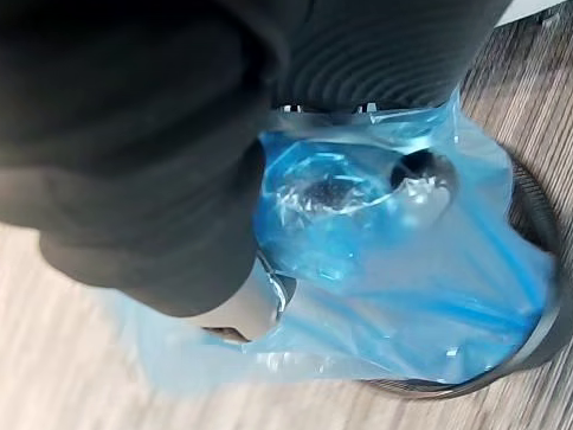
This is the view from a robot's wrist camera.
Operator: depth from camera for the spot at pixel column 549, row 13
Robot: 44.7 centimeters.
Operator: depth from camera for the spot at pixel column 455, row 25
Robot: 6.1 centimeters.
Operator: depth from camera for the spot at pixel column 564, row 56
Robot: 42.7 centimeters.
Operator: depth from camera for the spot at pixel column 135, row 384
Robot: 89.9 centimeters.
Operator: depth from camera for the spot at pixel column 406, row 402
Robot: 43.8 centimeters.
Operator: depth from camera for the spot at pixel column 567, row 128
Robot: 40.2 centimeters.
